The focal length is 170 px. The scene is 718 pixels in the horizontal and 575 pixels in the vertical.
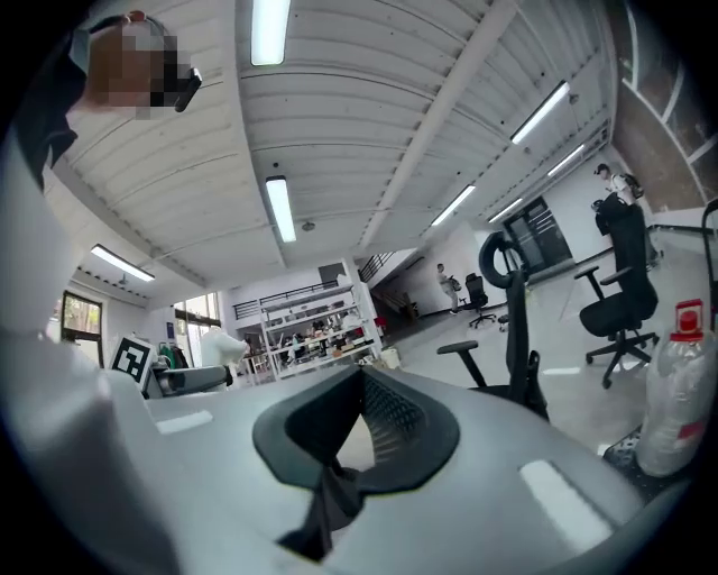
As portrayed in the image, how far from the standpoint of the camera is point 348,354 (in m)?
3.02

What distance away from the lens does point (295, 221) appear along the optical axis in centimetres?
250.2

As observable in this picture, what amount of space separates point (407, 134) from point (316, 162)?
113.1 centimetres

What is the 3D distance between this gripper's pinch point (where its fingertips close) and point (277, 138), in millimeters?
1978

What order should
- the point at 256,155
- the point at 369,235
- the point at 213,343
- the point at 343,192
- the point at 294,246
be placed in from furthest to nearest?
the point at 369,235 → the point at 294,246 → the point at 343,192 → the point at 256,155 → the point at 213,343

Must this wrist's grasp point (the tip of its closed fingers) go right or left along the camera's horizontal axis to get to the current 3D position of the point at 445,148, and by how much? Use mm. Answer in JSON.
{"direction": "right", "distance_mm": 1189}

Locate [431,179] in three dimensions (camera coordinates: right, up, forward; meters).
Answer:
(1.153, 1.765, 2.518)

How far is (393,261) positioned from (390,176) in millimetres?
2980

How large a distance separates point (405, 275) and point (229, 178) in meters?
5.34

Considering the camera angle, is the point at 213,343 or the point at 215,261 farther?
the point at 215,261

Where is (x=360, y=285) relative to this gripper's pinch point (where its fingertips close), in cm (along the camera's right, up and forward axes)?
(-6.5, -2.6, 373.4)

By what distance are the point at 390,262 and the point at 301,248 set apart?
9.057ft

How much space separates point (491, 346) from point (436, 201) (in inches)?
116.18

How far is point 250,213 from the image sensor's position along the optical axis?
195.7cm

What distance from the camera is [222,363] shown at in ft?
0.67

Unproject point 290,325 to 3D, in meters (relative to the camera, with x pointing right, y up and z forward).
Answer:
(-1.412, -0.818, 3.029)

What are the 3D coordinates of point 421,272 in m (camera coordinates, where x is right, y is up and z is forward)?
(1.868, 0.326, 5.334)

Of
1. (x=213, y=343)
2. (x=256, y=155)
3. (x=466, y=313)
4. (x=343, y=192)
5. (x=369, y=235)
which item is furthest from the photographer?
(x=466, y=313)

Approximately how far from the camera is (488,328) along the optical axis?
112.33 inches

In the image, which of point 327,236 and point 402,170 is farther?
point 327,236

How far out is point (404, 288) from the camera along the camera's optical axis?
19.110ft

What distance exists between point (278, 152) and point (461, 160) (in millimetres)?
2695

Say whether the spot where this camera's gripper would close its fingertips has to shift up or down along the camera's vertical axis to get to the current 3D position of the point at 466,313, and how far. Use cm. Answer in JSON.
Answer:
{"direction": "down", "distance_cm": 82.2}

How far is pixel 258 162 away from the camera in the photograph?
4.447 feet

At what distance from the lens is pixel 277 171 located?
5.129 ft

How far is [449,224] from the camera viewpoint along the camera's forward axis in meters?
4.27

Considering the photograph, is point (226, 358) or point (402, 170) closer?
point (226, 358)
